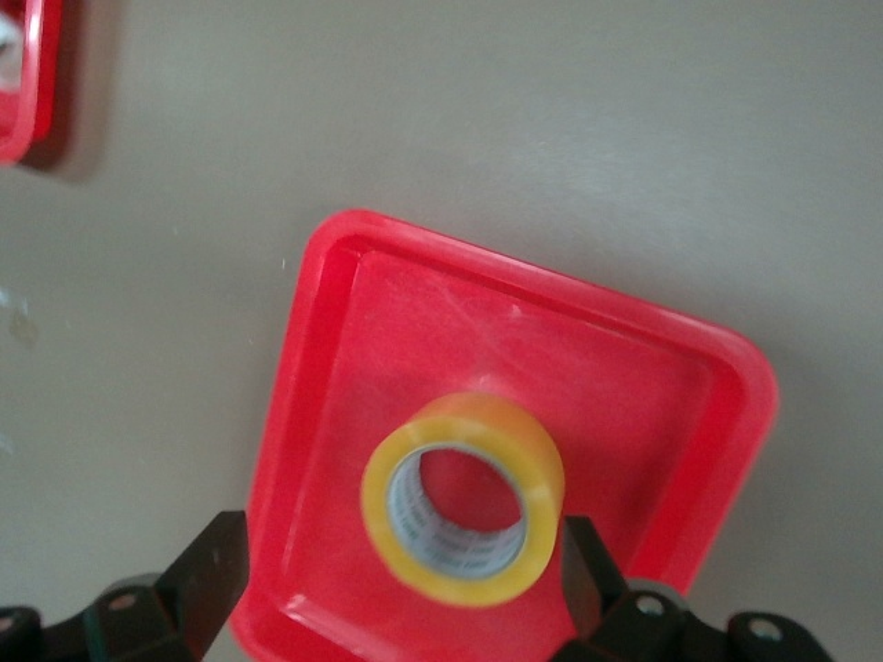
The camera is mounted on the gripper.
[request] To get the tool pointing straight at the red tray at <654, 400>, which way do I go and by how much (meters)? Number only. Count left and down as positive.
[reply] (-0.130, -0.006)
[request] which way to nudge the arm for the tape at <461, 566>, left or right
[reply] right
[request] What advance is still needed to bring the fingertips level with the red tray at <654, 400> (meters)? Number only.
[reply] 0.136
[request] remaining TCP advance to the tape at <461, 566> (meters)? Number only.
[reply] 0.135
